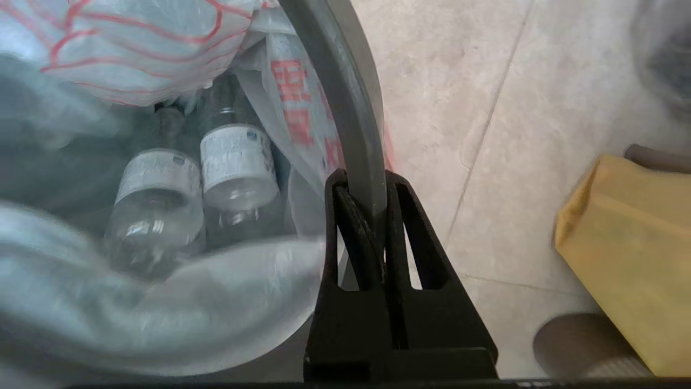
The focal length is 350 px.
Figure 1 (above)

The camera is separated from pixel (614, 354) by 0.48 m.
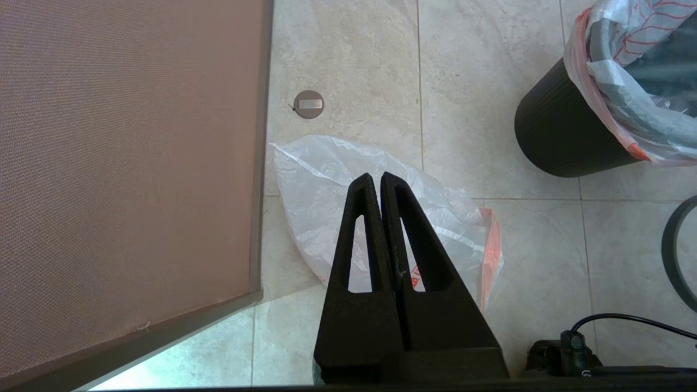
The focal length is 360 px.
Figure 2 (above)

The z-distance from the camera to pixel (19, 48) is 0.20 m.
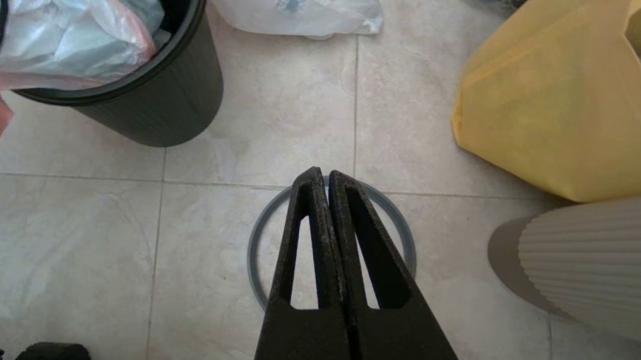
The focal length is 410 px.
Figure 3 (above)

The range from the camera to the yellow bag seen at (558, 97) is 0.50 m.
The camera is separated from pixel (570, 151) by 0.51 m.
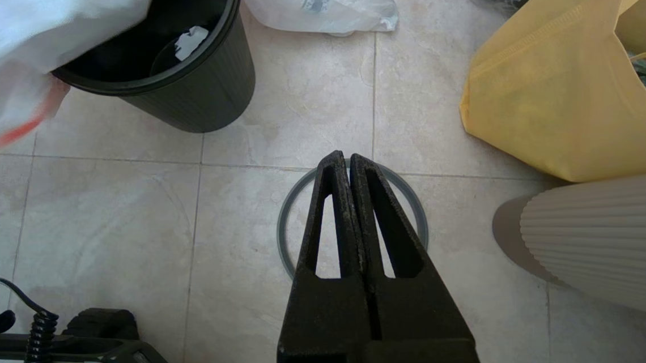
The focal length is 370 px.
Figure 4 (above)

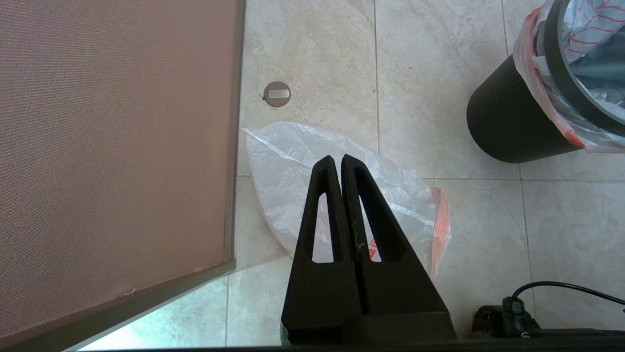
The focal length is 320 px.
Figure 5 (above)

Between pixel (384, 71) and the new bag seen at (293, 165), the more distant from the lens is pixel (384, 71).
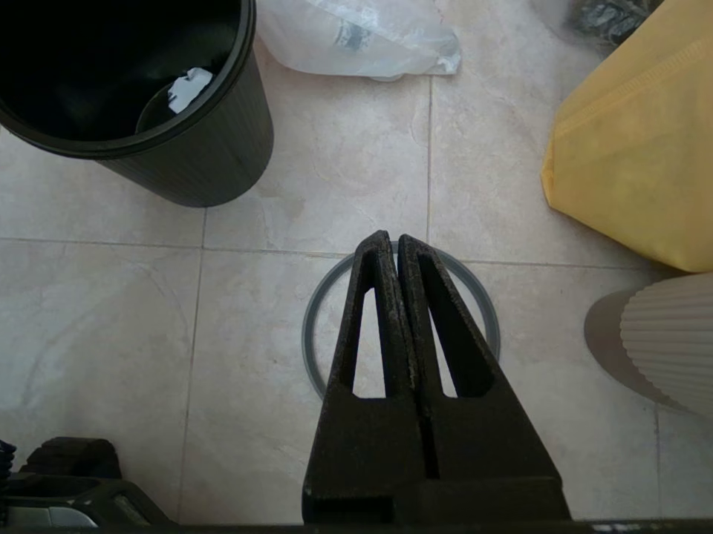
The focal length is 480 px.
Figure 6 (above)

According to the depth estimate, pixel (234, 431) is 0.61 m from the camera.
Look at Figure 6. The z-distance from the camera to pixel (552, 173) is 0.64 m.
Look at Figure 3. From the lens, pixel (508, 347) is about 0.62 m away.
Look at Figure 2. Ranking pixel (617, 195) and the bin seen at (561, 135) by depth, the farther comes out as pixel (617, 195).
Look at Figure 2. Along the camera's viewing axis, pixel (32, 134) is 0.20 m out.
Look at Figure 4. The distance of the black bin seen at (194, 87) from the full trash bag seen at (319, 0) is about 0.27 m.
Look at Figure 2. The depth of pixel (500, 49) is 0.75 m.
